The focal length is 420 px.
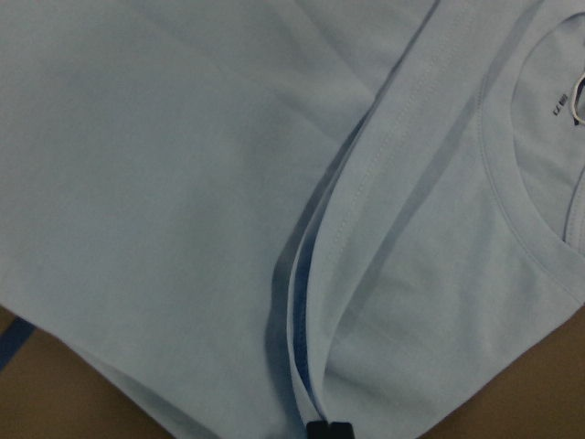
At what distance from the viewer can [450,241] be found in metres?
0.208

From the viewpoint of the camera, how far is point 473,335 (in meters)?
0.203

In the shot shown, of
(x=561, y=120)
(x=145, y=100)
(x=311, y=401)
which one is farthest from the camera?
(x=561, y=120)

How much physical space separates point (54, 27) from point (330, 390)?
21.4cm

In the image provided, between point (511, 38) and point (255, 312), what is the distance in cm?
19.9

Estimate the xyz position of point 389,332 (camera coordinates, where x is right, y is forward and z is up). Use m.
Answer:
(0.045, 0.199, -0.054)

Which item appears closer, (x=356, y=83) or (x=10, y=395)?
(x=10, y=395)

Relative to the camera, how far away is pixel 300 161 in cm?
20.6

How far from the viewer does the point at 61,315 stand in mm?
184

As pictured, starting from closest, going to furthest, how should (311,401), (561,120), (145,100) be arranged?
1. (311,401)
2. (145,100)
3. (561,120)

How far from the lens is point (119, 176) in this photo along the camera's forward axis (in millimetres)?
195

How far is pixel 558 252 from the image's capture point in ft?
0.704

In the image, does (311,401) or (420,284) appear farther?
(420,284)

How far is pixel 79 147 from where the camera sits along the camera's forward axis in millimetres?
195

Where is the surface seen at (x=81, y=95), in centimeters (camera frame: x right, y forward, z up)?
(-9.9, 19.8, 5.8)

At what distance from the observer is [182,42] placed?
0.681ft

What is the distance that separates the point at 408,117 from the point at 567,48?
10.3 cm

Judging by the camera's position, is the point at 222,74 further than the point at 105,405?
Yes

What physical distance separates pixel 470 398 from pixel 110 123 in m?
0.213

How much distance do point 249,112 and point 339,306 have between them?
0.102 m

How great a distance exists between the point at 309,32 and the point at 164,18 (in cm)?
7.2

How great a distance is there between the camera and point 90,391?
18.2 cm

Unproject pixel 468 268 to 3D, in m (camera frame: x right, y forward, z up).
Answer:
(0.086, 0.208, -0.025)
